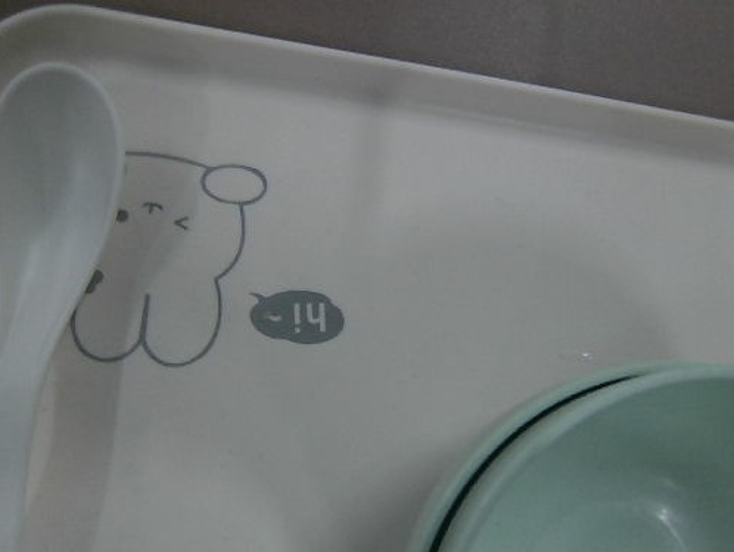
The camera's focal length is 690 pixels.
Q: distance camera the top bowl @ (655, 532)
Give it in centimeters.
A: It's 19.9 cm away.
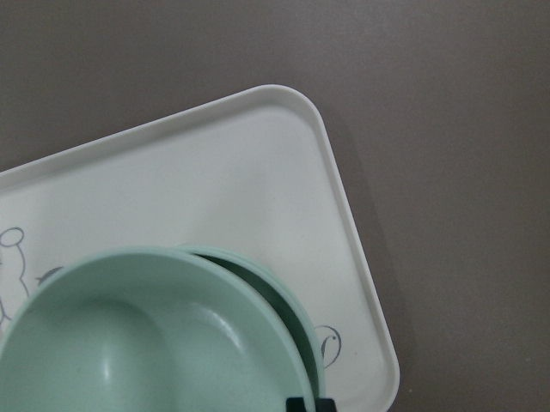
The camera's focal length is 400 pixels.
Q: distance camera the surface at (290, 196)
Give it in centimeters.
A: It's 25.9 cm away.
